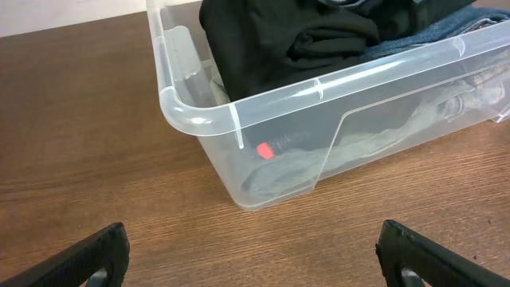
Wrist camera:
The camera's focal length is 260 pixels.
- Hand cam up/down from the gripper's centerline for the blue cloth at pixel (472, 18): up
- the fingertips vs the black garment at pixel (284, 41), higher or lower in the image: lower
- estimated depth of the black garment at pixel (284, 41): 19.7 centimetres
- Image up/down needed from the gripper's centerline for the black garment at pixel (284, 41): up
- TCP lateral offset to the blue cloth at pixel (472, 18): 17.5 centimetres right
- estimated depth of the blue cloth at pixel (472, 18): 20.7 centimetres
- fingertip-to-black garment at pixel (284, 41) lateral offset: 2.1 centimetres right
